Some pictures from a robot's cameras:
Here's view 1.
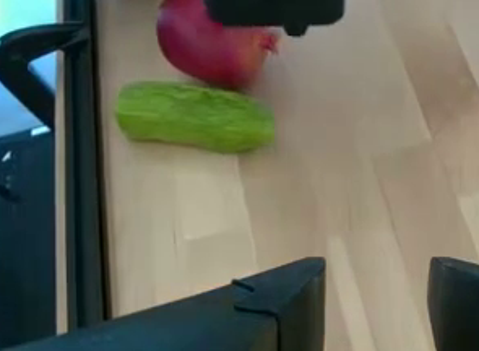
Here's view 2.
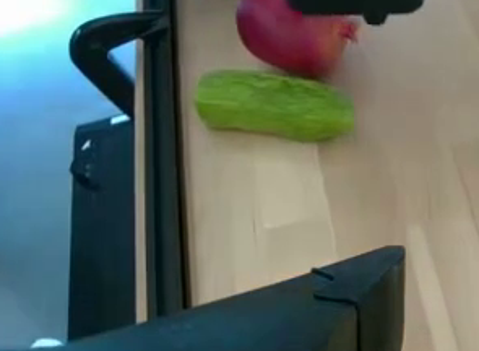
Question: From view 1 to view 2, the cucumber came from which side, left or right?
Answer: left

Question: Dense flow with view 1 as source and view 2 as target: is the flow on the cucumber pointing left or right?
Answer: right

